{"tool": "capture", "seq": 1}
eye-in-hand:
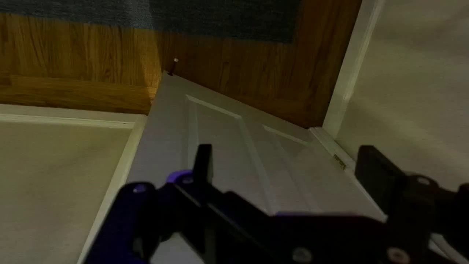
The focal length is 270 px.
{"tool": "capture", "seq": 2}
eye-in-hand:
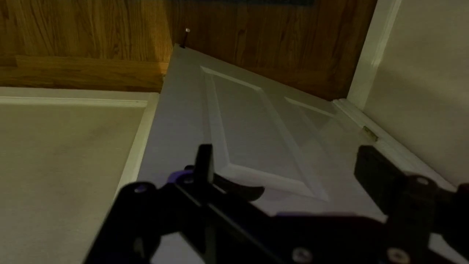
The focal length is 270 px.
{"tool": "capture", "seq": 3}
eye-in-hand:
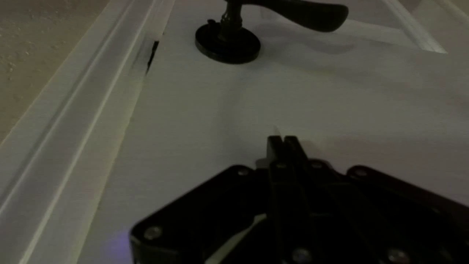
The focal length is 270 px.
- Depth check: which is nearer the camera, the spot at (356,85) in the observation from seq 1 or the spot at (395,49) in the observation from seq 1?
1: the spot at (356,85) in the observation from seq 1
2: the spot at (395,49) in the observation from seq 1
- 2: the spot at (395,49) in the observation from seq 1
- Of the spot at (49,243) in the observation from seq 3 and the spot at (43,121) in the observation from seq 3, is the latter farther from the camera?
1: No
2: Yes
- 2: Yes
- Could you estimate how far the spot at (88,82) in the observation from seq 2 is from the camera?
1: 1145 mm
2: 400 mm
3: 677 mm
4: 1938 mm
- 1: 1145 mm
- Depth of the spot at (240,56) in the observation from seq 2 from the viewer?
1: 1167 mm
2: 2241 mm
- 1: 1167 mm
